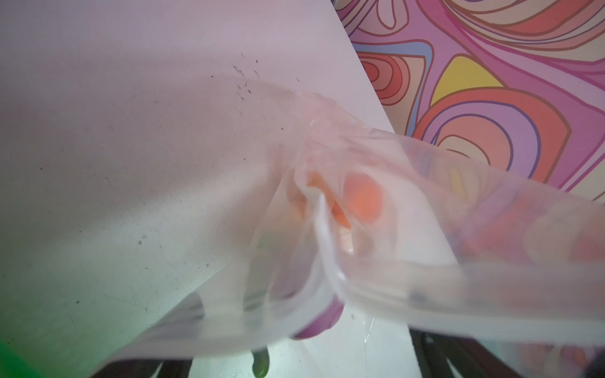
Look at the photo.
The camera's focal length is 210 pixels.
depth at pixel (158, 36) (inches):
9.9
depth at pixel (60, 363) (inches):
6.1
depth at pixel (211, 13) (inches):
11.8
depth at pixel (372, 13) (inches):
19.1
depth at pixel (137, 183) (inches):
8.1
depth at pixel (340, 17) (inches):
21.3
